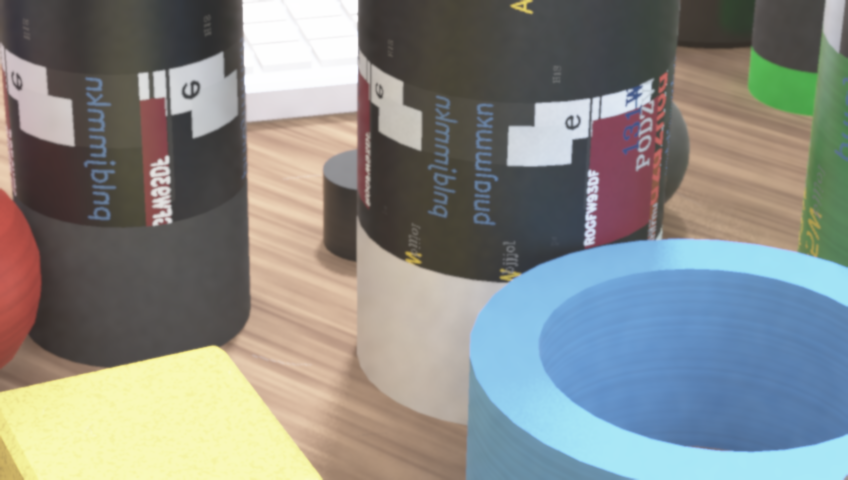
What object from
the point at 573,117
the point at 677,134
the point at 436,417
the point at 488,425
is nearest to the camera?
the point at 488,425

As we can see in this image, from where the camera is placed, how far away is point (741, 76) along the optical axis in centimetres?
69.1

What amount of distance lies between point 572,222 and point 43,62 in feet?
0.426

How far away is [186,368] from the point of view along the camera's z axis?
0.461 meters

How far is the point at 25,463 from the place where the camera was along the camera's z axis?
1.401 feet

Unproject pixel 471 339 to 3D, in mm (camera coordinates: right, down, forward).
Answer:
(10, 21, 434)

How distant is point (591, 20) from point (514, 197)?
0.147ft

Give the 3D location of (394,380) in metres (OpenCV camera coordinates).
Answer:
(-0.007, 0.034, 0.500)

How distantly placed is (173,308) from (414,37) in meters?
0.102

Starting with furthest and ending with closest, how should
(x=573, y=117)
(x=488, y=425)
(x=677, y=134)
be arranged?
(x=677, y=134), (x=573, y=117), (x=488, y=425)

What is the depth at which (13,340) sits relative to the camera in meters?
0.486

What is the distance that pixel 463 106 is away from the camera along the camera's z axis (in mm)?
455

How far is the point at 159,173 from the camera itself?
491mm

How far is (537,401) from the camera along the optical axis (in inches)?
16.22

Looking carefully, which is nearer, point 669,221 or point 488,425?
point 488,425

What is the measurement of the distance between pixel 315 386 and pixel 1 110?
0.654ft

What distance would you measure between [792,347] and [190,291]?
150 millimetres

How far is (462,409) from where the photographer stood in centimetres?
49.1

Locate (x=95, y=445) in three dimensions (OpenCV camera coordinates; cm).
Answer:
(-7.0, 4.4, 43.2)

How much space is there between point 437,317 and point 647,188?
5.8 centimetres

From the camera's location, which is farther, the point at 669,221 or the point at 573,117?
the point at 669,221

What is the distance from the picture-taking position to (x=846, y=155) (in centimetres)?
48.3
